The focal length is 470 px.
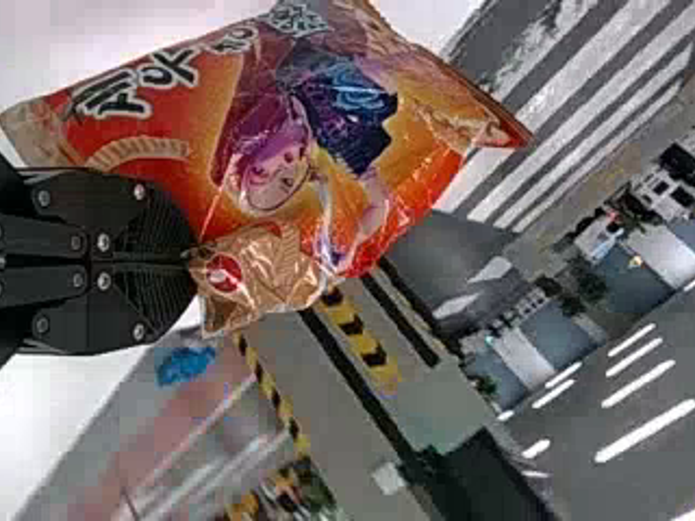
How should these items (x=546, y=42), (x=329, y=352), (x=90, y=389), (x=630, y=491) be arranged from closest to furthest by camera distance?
(x=90, y=389), (x=329, y=352), (x=546, y=42), (x=630, y=491)

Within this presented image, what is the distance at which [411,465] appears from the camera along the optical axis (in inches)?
54.34

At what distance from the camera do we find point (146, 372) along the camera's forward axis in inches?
100.45

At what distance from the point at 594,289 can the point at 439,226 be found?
10415mm

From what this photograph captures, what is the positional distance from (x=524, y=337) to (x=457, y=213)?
1045.4 cm

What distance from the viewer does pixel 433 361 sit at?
2195mm

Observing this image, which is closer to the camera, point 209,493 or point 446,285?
point 446,285

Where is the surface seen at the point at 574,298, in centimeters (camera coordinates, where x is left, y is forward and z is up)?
(-604.1, 1257.4, -101.2)

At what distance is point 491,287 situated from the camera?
885.2cm

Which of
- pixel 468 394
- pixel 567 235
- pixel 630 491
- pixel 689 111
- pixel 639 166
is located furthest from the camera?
pixel 567 235

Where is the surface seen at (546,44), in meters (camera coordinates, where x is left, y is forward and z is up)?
(-0.996, 2.353, 1.086)

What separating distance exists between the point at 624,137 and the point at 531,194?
5.316 ft

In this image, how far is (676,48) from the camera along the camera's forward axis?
3787mm

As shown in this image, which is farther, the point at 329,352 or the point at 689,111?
the point at 689,111

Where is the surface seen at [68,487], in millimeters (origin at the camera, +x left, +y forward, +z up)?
(1981, 3310, -1612)

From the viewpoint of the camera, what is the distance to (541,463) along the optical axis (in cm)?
689.5

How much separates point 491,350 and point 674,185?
276.62 inches

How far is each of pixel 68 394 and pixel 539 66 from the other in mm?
2623

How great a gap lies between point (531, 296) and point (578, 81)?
1081.7 cm

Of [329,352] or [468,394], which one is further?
[468,394]

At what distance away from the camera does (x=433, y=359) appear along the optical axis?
2.20m

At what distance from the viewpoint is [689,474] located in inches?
148.93

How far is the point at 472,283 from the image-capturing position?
6.91 meters
